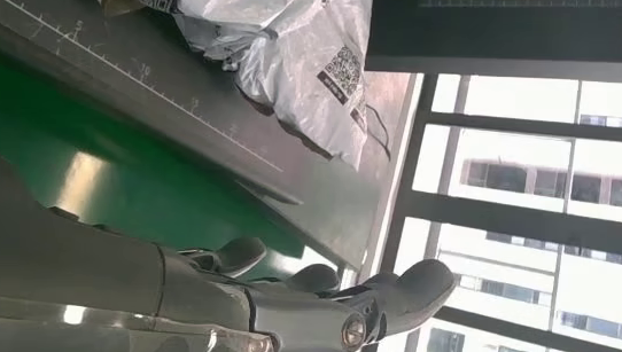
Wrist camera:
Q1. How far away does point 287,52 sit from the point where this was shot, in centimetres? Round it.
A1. 30

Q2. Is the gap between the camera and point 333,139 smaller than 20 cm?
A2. No

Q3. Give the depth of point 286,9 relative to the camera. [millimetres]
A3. 219

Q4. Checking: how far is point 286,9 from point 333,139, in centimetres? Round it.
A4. 14

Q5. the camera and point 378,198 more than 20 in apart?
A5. Yes

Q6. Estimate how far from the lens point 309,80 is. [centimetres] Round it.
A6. 32

